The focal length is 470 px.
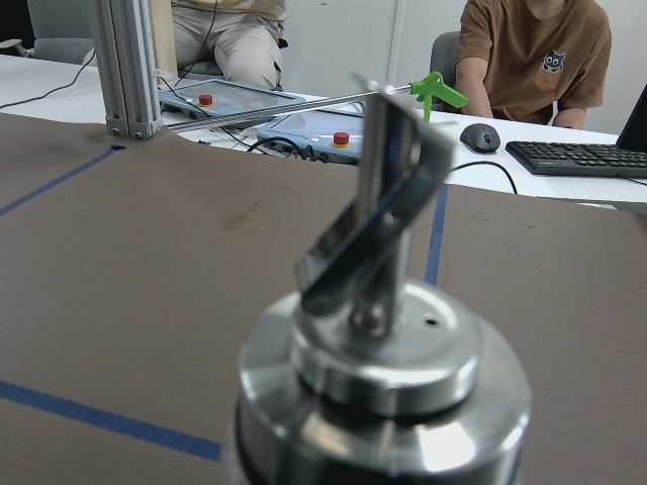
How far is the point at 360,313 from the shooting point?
14.3 cm

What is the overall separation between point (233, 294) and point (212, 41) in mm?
1396

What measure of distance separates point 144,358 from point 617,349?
0.325m

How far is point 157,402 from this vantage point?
10.58 inches

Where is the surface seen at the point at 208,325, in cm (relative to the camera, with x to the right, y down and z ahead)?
(-8.1, 5.9, 32.5)

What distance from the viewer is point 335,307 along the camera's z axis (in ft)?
0.463

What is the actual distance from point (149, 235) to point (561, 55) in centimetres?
139.7

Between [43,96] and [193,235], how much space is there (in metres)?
0.911

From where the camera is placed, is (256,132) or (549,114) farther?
(549,114)

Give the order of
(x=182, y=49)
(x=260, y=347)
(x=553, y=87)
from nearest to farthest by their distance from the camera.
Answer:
(x=260, y=347), (x=553, y=87), (x=182, y=49)

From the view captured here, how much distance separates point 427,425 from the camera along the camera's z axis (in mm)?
130

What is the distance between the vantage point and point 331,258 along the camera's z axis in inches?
5.43

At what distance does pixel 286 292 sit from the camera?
1.190 ft

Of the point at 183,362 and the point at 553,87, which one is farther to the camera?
the point at 553,87

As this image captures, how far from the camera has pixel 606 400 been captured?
0.953 ft

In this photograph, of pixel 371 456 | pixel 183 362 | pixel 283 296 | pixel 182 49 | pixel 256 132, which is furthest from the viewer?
pixel 182 49

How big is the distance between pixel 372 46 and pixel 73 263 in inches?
85.07

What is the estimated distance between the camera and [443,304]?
157 millimetres

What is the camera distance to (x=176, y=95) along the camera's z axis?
1.017 m

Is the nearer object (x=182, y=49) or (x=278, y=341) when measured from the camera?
(x=278, y=341)

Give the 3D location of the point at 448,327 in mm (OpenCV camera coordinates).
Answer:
(39, 27, 147)

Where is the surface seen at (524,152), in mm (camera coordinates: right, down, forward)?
(392, -175, 919)

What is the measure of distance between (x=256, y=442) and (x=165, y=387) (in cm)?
16.1
